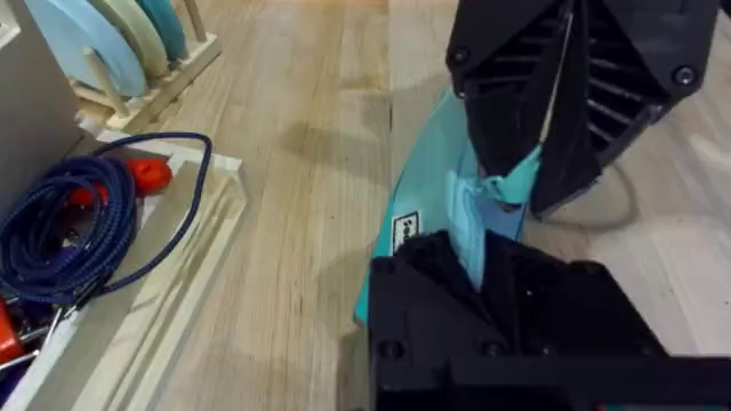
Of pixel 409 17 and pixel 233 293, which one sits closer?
pixel 233 293

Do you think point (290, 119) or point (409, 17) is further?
point (409, 17)

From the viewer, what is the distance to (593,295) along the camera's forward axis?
133mm

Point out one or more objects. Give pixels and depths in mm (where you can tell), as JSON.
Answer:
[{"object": "white tray", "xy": [211, 200], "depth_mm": 251}, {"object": "coiled blue cord", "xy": [69, 217]}]

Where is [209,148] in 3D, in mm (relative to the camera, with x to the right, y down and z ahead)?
(-90, -36, 246)

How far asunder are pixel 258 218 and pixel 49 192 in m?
0.116

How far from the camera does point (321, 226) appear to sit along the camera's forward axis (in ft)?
0.927

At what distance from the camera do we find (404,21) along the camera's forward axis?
0.426m

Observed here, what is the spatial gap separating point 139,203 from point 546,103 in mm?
214

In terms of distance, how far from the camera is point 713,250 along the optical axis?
0.938ft

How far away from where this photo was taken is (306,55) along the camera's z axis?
1.269 feet

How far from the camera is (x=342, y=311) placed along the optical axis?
24.9 cm

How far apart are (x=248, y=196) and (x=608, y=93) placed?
223mm

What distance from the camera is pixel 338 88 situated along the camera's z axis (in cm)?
36.3

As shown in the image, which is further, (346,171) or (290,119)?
(290,119)

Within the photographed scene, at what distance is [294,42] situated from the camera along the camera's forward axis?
0.396 metres

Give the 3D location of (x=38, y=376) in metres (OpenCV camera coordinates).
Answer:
(-0.143, 0.074, 0.184)

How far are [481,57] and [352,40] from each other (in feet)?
0.892
